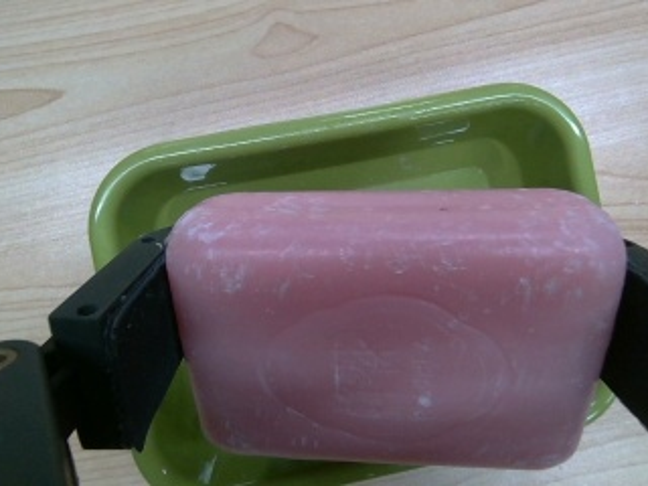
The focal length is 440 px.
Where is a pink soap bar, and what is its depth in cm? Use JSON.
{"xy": [395, 316], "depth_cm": 7.3}
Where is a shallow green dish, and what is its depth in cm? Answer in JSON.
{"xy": [491, 136], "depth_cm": 12.9}
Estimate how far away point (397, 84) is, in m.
0.15
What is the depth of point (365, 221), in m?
0.07
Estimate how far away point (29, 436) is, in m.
0.05
